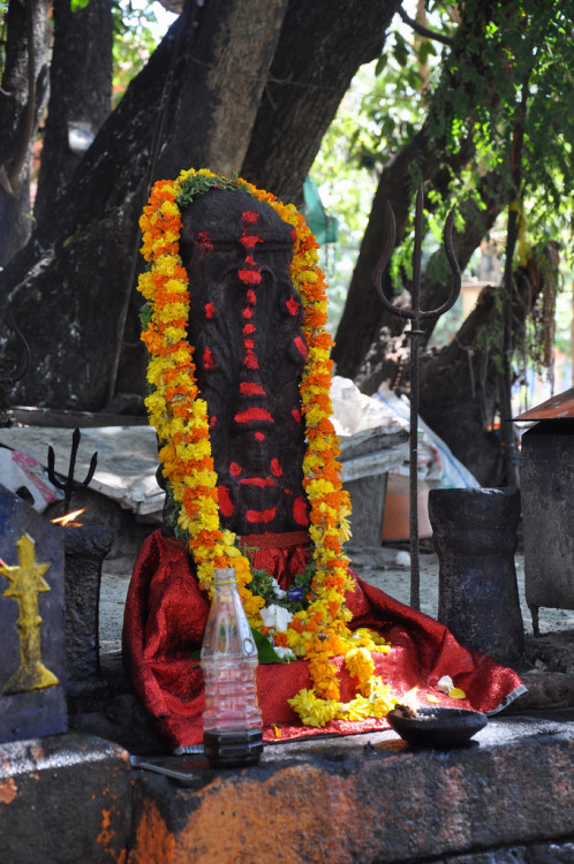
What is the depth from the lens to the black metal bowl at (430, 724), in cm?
355.1
